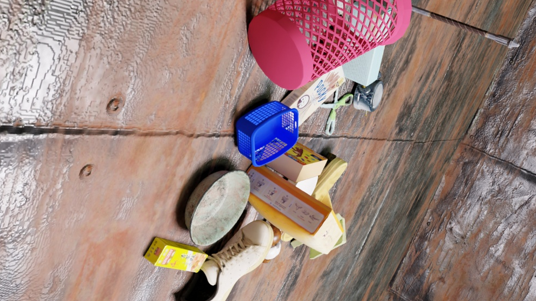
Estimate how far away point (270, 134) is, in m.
0.878
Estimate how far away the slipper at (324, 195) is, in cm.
127.3
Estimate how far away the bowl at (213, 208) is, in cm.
90.8
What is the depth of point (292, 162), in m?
1.008
